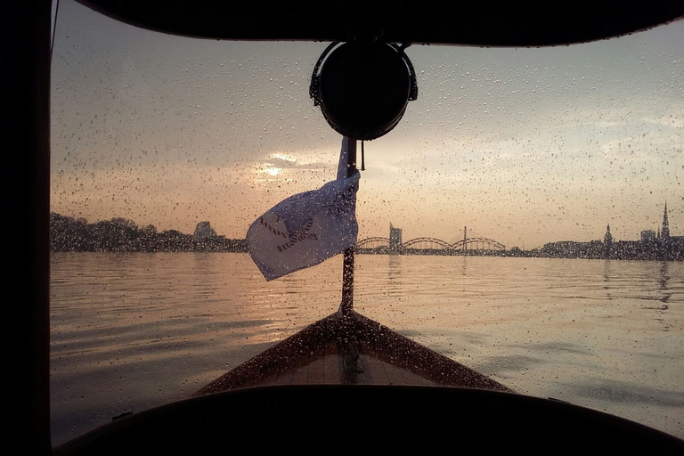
1. the camera and the point at (x=223, y=4) more than 2.6 metres apart? (yes/no)
no
2. Which one is less deep in the scene, the point at (x=25, y=306) or the dark metal pole at (x=350, y=250)?
point at (x=25, y=306)
3. Range to the point at (x=10, y=369), in m?
1.37
